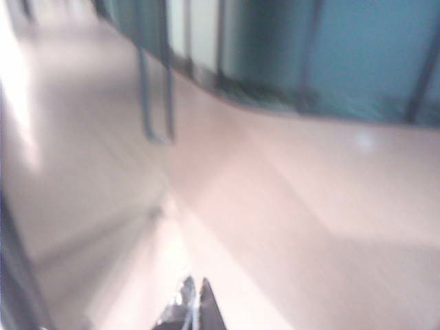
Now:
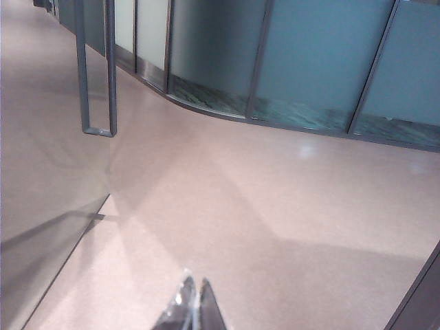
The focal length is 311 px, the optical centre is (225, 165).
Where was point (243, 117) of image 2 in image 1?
[296, 112]
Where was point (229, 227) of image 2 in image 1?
[282, 224]
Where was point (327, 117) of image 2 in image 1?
[387, 107]
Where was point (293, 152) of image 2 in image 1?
[348, 144]
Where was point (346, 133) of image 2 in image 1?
[410, 122]
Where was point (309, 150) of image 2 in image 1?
[368, 142]
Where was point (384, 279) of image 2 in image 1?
out of view
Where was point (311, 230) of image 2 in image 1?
[369, 227]
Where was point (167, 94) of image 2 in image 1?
[219, 95]
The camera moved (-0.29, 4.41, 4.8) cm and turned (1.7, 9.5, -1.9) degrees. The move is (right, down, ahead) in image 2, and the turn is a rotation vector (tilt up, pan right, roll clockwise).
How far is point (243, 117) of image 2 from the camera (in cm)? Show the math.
Same point in image 1: (296, 112)
Lens distortion: small
With the camera's turn undone = (296, 112) rotated by (-1.7, -9.5, 1.9) degrees = (245, 124)
Disparity in y = 124 - 117 = 7 px, too small to triangulate
Depth by eye ~ 303.8 cm
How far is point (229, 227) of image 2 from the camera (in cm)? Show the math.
Same point in image 1: (282, 224)
Lens distortion: small
With the camera's turn undone = (282, 224) rotated by (-1.7, -9.5, 1.9) degrees = (228, 234)
Disparity in y = 234 - 227 = 7 px, too small to triangulate
Depth by eye ~ 155.0 cm
